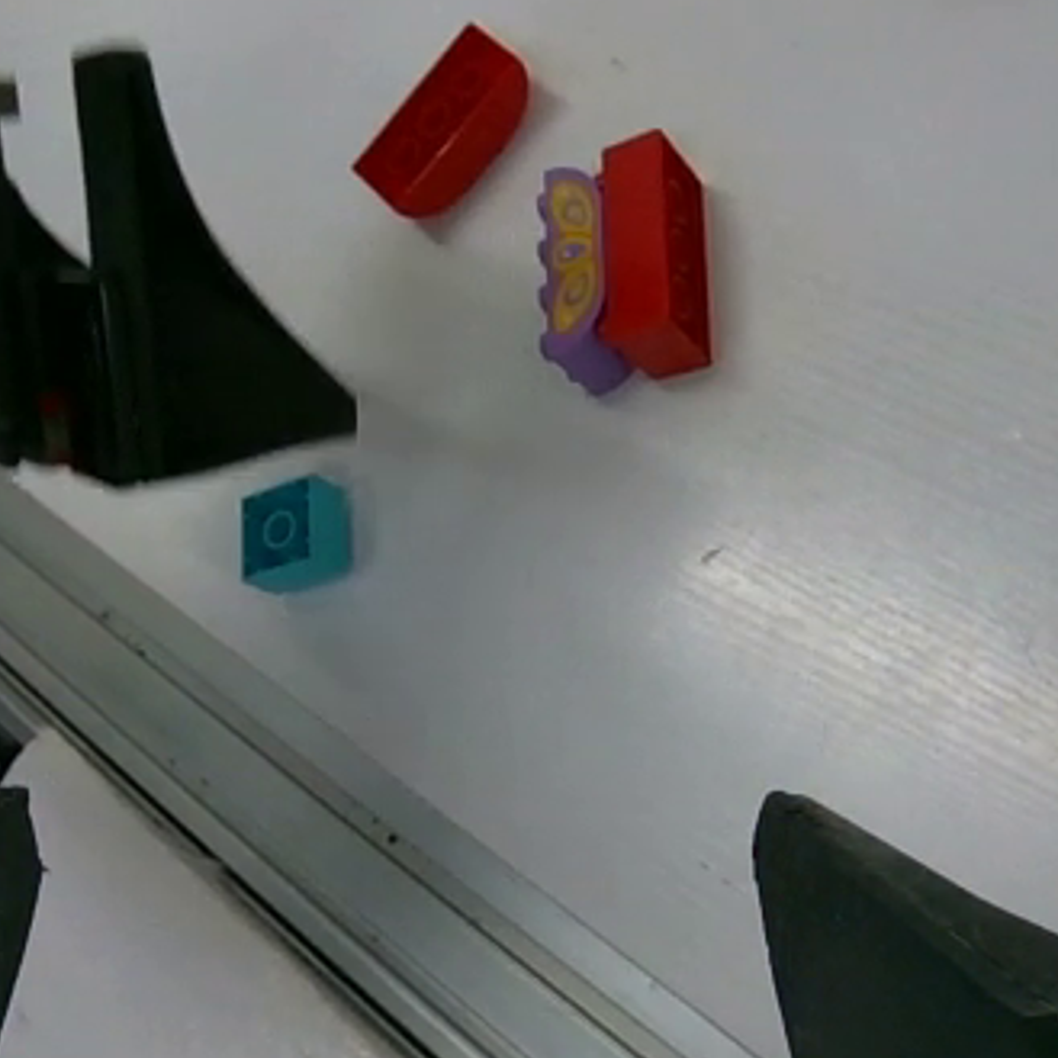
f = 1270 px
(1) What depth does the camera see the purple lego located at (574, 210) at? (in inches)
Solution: approximately 14.7 inches
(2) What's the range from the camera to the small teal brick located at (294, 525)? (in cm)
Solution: approximately 42.3 centimeters
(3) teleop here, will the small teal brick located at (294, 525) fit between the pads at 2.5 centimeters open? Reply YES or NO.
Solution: NO
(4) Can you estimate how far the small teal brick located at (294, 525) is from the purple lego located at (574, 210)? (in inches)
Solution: approximately 5.3 inches
